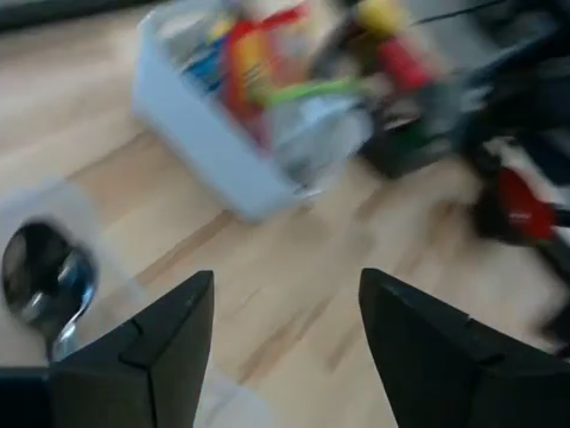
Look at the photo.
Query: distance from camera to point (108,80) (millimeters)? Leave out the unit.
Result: 347
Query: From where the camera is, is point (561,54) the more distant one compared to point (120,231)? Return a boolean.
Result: true
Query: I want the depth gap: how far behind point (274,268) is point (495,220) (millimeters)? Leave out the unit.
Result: 171
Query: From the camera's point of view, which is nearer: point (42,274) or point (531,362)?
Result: point (531,362)
